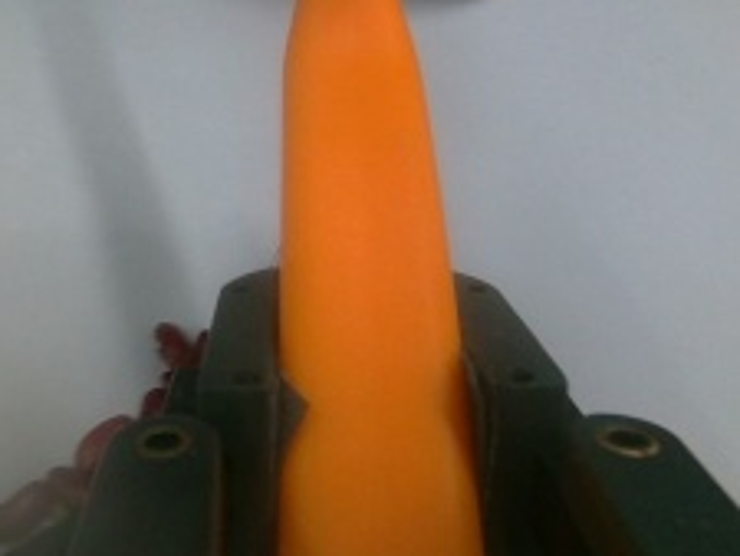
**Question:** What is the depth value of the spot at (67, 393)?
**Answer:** Somewhere near 16.0 cm.

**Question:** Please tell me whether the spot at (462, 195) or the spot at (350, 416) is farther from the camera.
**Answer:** the spot at (462, 195)

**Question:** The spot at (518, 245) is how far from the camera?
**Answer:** The depth is 23.0 cm.

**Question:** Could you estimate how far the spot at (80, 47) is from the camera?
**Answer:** About 22.4 cm.

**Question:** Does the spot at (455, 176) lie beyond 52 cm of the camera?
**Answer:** no

